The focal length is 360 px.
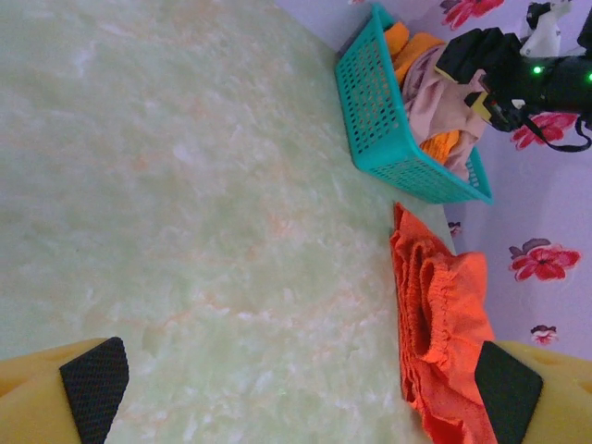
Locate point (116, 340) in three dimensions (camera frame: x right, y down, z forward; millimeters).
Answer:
(-45, 30, 90)

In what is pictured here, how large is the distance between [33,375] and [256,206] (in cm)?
29.4

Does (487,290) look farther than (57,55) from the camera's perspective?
Yes

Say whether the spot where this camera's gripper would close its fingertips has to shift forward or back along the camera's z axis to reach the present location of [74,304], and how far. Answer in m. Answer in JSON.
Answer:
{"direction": "forward", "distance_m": 0.122}

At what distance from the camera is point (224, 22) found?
1.377 ft

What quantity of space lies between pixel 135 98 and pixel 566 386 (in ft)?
1.05

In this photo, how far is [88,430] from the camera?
0.08 meters

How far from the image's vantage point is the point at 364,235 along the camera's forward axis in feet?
1.64

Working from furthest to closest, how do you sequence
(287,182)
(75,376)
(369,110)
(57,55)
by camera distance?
(369,110) → (287,182) → (57,55) → (75,376)

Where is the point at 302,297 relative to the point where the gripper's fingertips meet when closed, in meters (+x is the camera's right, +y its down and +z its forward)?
(0.006, 0.046, 0.272)

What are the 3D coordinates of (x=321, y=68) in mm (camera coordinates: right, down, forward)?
(40, -239, 566)

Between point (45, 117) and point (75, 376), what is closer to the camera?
point (75, 376)

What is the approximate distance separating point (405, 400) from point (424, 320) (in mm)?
108

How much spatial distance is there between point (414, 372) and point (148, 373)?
13.68 inches

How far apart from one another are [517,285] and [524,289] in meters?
0.01

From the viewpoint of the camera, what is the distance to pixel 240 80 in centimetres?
40.6

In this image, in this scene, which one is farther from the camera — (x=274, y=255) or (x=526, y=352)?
(x=274, y=255)

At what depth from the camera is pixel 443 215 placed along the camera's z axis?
76.9 centimetres

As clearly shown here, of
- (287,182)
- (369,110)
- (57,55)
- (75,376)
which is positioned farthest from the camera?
(369,110)

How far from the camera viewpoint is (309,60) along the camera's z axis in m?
0.55

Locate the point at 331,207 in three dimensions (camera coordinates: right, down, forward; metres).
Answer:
(0.045, -0.018, 0.460)

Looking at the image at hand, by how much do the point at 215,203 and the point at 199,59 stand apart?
0.515ft

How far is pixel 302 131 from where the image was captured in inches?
18.36

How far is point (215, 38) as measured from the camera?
39.9 cm

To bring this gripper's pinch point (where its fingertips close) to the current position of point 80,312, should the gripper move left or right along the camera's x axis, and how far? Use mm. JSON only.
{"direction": "left", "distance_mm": 131}

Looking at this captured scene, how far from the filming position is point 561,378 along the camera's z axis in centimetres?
6.9

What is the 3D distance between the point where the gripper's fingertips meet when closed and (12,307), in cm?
18.5
